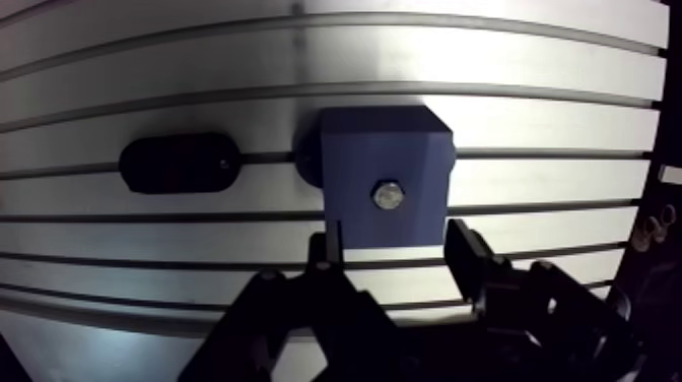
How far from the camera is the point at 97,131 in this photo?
0.283m

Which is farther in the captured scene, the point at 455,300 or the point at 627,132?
the point at 455,300

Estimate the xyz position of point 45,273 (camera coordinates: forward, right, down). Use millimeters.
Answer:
(353, -320, 90)

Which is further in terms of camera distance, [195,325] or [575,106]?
[195,325]

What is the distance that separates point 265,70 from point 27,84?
22.4cm

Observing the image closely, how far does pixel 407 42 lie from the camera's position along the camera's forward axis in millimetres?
252

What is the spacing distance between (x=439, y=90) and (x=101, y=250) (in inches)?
13.24

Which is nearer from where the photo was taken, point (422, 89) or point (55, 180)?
point (422, 89)

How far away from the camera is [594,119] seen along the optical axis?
0.268 meters

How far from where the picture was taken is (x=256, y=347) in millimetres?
101

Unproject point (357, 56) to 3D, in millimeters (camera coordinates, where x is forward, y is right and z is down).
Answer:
(257, 22, -96)

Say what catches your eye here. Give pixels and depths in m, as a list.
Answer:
- blue block (355, 152): 0.216 m

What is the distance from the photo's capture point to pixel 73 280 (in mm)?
354

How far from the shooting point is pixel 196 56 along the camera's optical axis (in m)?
0.258

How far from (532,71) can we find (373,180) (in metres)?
0.157

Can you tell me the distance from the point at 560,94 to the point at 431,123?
0.139 meters

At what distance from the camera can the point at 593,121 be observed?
26.8 cm

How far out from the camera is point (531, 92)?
0.268 metres
